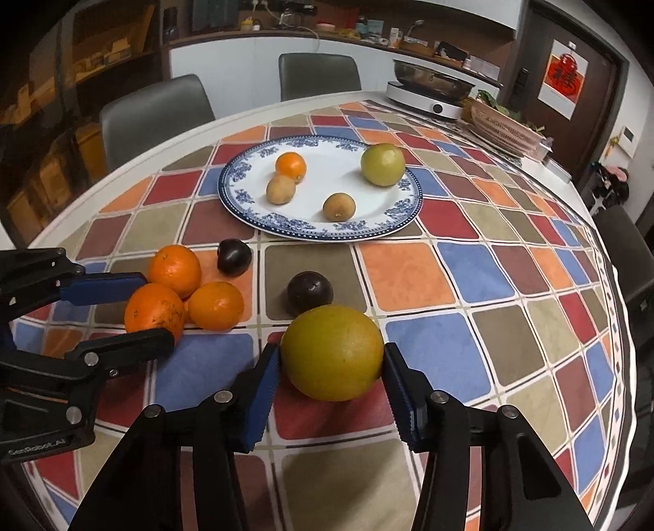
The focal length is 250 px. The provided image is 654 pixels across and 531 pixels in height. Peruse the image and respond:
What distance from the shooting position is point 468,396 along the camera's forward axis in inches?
5.32

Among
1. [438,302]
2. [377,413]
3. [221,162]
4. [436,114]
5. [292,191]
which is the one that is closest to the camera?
[377,413]

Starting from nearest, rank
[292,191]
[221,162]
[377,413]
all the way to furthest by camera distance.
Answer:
[377,413]
[292,191]
[221,162]

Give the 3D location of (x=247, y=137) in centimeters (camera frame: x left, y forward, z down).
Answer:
(13.1, 33.3, -22.6)

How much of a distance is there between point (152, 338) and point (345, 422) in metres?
0.11

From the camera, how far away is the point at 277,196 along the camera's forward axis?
21.4 centimetres

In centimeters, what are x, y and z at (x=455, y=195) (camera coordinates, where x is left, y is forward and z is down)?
(-16.1, 28.3, -11.1)

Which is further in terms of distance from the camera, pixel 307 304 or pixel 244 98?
pixel 244 98

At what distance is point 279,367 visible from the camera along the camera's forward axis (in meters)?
0.11

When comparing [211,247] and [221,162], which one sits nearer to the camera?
[211,247]

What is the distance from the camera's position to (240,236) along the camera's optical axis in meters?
0.20

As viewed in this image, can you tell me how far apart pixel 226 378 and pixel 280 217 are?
132mm

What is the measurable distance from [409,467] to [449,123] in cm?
77.8

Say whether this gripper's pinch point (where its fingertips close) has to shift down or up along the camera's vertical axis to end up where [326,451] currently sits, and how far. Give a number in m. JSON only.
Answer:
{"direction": "down", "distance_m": 0.054}

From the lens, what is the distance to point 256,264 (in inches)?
7.21

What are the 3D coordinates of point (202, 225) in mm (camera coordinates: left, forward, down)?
(117, 204, -51)

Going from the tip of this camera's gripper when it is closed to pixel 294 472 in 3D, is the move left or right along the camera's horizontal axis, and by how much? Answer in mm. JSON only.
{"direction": "left", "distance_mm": 20}

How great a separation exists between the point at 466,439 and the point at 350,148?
33.6 cm

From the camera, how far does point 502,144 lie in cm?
47.4

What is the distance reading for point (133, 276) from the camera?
11.6cm

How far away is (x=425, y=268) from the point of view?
19.8cm

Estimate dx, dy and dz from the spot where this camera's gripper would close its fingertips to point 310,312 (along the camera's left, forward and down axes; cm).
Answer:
(1.0, -1.4, -2.2)

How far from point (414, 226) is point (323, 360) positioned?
175mm

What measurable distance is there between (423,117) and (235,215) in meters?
0.61

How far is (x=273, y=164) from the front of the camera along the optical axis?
27.0 centimetres

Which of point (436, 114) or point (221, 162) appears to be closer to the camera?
point (221, 162)

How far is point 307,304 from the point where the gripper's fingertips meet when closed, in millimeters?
33
